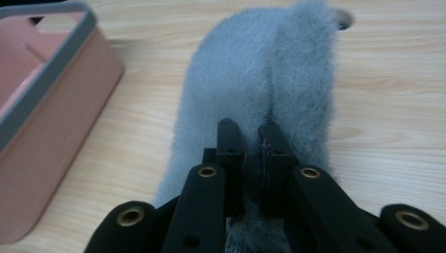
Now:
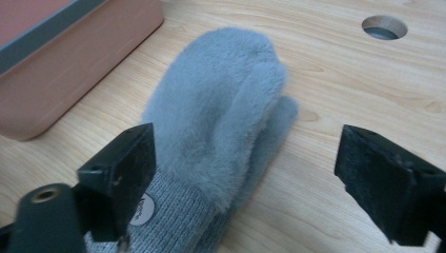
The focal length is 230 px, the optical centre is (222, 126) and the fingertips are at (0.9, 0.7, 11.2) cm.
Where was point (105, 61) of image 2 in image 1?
[78, 130]
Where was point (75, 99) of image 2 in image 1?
[58, 178]
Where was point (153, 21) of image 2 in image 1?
[114, 73]
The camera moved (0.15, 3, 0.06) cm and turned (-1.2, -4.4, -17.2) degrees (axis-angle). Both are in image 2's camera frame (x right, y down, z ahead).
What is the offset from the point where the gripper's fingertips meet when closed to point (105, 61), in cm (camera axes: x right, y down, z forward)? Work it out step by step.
Match in image 1: (78, 130)
Lens distortion: small
With the camera's turn undone = (78, 130) rotated by (1.2, 4.4, 17.2) degrees = (107, 87)
Parallax in y = 87 − 61 = 26 px
Pixels from centre = 87 − 126 = -39 px
Depth = (focal length × move down − pixels from centre × move ahead) ÷ parallax = (230 × 3 − (-39) × 0.06) ÷ 26 = (690 − (-2.34)) ÷ 26 = 692.34 ÷ 26 = 26.6 cm
Right of the camera ≈ -13.7 cm
Down from the camera ≈ -7.5 cm
Offset = (right, down, depth) − fingertips = (-13.7, -7.5, 26.6) − (0.9, 0.7, 11.2) = (-14.6, -8.2, 15.4) cm
Would the fingertips close on that exact spot? no
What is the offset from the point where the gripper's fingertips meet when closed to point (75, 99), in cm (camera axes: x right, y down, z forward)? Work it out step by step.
Match in image 1: (58, 178)
Lens distortion: small
With the camera's turn undone = (58, 178) rotated by (1.2, 4.4, 17.2) degrees = (77, 125)
Parallax in y = 125 − 99 = 26 px
Pixels from centre = 125 − 126 = -1 px
Depth = (focal length × move down − pixels from centre × move ahead) ÷ parallax = (230 × 3 − (-1) × 0.06) ÷ 26 = (690 − (-0.06)) ÷ 26 = 690.06 ÷ 26 = 26.5 cm
Right of the camera ≈ -17.2 cm
Down from the camera ≈ -3.1 cm
Offset = (right, down, depth) − fingertips = (-17.2, -3.1, 26.5) − (0.9, 0.7, 11.2) = (-18.1, -3.8, 15.3) cm
Would the fingertips close on that exact spot? no
